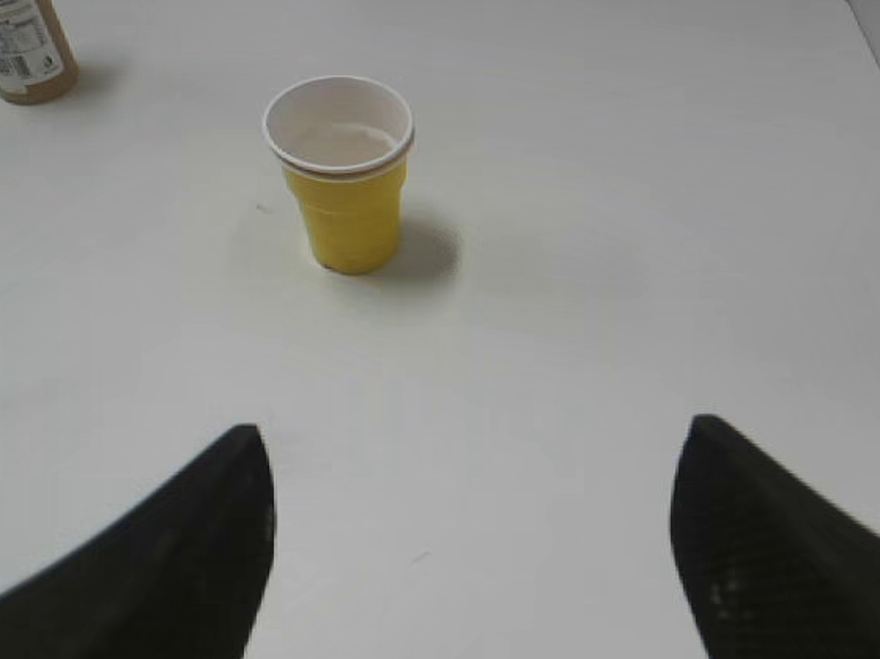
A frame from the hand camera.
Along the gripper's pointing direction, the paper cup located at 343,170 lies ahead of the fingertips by 237 millimeters.
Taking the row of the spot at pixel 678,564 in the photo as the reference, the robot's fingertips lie above it.
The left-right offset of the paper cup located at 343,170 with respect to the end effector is 55 millimeters left.
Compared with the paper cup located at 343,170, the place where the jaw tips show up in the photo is lower.
